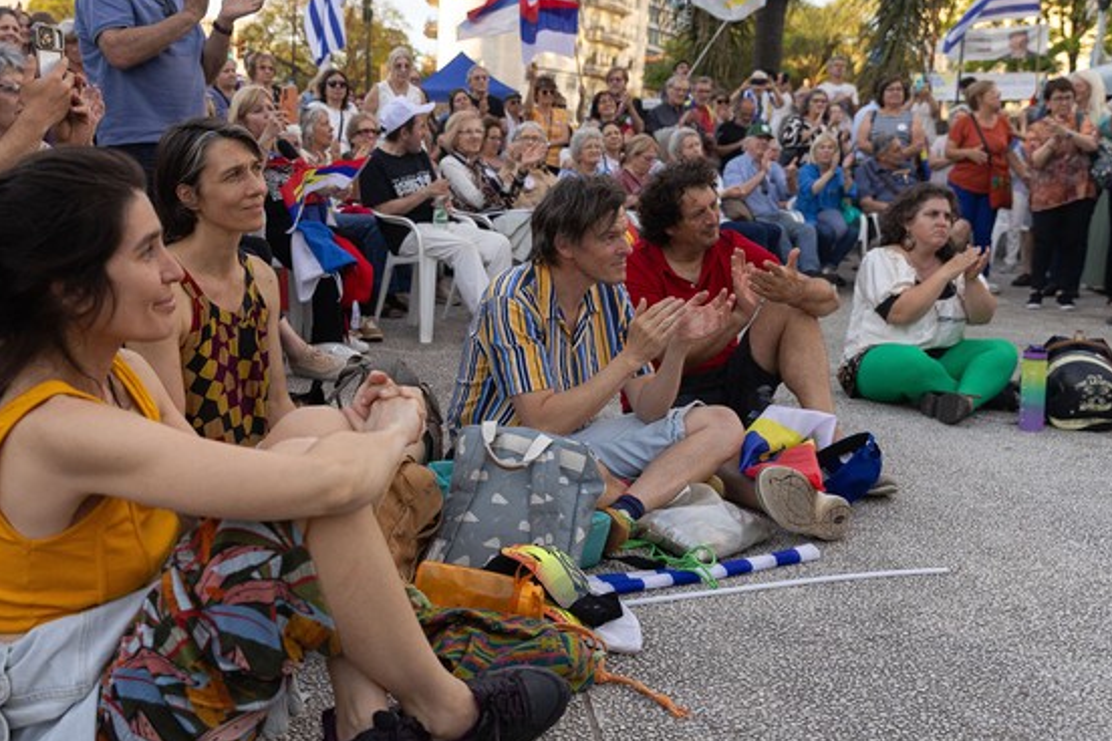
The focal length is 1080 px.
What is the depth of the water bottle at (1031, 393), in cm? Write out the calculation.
Edges: (1035, 345), (1031, 431)
Real span ~ 40.4 cm
Span in the image = sqrt((1035 - 1031)**2 + (431 - 345)**2) = 86 px
Depth = focal length * real span / span in the image = 1080 * 40.4 / 86 = 507.3 cm
